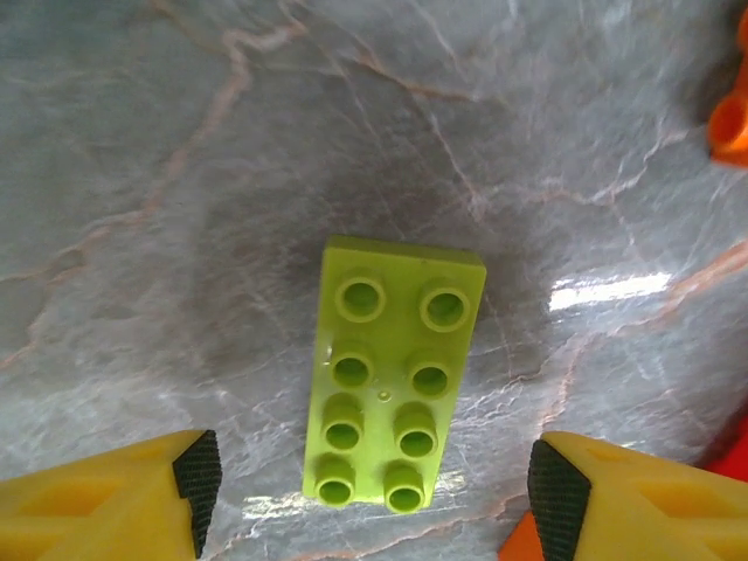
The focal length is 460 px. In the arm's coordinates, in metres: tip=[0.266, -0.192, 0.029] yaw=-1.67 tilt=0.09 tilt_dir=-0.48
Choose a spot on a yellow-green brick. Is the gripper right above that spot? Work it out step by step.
Yellow-green brick: at (392, 374)
Where the gripper would land: (373, 427)
Gap right in the picture ≈ 0.005 m
Gap up in the picture ≈ 0.014 m
Picture right, in the arm's axes = (cos(yaw), sin(yaw)) = (cos(-1.67), sin(-1.67)) = (-0.099, -0.995)
Picture up, in the arm's axes = (-sin(yaw), cos(yaw)) = (0.995, -0.099)
Move = gap right * picture right + gap up * picture up = 0.005 * (-0.099, -0.995) + 0.014 * (0.995, -0.099) = (0.013, -0.006) m
Target = tip + move = (0.266, -0.192) + (0.013, -0.006) = (0.279, -0.198) m
Distance to move = sqrt(0.013^2 + (-0.006)^2) = 0.014 m
Lined up (within 0.02 m)? 0.014 < 0.02, so yes
